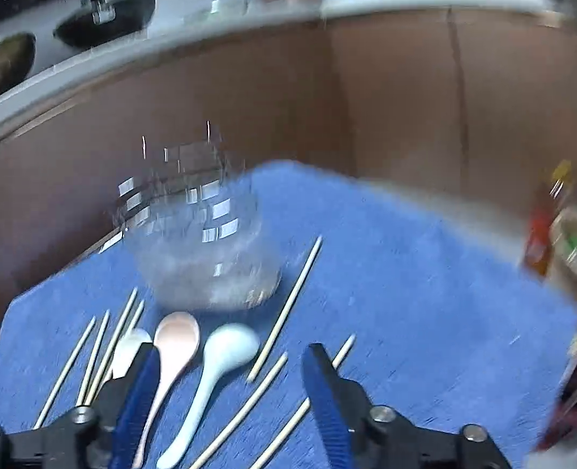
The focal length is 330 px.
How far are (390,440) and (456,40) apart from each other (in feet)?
3.408

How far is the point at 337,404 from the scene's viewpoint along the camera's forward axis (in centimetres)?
8.0

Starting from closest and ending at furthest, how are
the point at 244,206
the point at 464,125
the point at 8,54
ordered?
the point at 244,206 → the point at 8,54 → the point at 464,125

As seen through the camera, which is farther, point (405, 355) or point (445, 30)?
point (445, 30)

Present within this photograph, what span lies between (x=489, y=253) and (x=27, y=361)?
0.552 meters

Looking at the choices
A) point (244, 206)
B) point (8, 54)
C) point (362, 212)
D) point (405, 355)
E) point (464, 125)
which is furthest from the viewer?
point (464, 125)

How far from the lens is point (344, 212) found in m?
0.424

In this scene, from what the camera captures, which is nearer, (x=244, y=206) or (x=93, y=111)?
(x=244, y=206)

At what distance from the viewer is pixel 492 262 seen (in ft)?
0.942

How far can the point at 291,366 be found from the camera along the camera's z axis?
24.9 centimetres

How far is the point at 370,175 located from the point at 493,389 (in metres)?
1.163

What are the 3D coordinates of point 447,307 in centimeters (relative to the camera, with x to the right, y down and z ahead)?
(14.2, 5.9, 26.2)

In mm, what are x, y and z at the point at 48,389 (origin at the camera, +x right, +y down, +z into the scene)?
(-251, 164, 253)

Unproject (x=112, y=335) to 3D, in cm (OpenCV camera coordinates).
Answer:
(-19.3, 11.1, 31.5)

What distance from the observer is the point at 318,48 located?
98.4 centimetres

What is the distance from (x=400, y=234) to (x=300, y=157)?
2.336 ft

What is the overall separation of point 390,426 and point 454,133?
42.45 inches

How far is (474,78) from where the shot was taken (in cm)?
78.5

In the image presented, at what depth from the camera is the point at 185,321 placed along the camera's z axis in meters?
0.284

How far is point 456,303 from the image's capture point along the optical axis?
0.263m

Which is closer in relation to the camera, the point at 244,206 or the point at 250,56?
the point at 244,206

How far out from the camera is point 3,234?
44.5cm

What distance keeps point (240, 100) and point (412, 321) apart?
0.722 metres
